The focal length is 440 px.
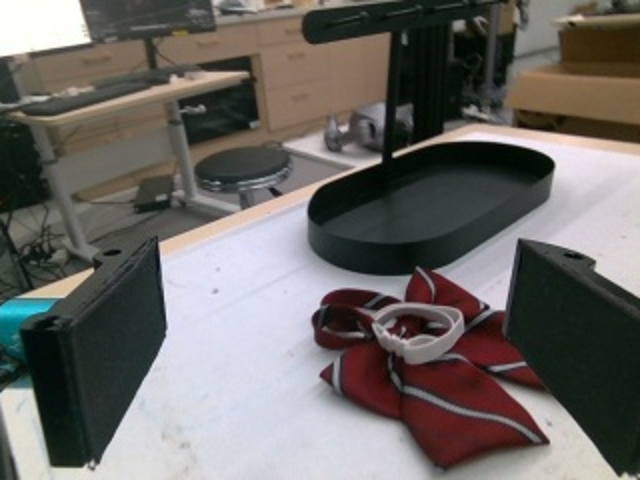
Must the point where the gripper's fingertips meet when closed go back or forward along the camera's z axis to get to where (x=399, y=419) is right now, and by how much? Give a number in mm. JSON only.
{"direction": "forward", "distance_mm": 119}

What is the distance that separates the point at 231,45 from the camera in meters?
2.632

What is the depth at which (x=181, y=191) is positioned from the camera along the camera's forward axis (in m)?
2.280

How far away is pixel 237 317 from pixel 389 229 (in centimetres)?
17.9

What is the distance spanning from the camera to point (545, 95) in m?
1.688

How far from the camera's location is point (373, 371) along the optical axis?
251 millimetres

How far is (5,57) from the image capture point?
1.319 metres

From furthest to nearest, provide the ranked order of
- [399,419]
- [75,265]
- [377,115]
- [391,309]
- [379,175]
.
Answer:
[377,115]
[75,265]
[379,175]
[391,309]
[399,419]

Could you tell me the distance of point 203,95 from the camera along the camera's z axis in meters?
2.654

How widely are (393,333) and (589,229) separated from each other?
0.804 feet

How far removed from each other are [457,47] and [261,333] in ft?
13.203

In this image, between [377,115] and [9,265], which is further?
[377,115]

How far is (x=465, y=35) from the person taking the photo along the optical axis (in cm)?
374.9

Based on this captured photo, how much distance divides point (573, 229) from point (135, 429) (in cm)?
38.8

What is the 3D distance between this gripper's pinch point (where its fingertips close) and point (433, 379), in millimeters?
153

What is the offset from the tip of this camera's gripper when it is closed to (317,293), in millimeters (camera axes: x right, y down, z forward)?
(-5, 34, 228)

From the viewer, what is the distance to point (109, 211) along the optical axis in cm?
222.5

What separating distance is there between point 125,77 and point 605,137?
1.841m

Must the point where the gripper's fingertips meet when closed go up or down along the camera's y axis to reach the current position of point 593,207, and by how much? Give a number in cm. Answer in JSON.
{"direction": "up", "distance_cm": 4.0}

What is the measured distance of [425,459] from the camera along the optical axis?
0.699ft

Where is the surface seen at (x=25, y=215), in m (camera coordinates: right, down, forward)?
(-1.570, -0.133, 2.198)

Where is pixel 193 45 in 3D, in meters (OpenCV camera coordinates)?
(-0.740, -1.132, 2.467)

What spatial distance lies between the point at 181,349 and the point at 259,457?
106 mm

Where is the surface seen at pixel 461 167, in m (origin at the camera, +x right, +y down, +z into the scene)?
(0.177, -0.093, 0.562)

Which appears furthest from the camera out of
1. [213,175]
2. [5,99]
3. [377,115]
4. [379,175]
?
[377,115]

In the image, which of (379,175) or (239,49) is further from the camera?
(239,49)
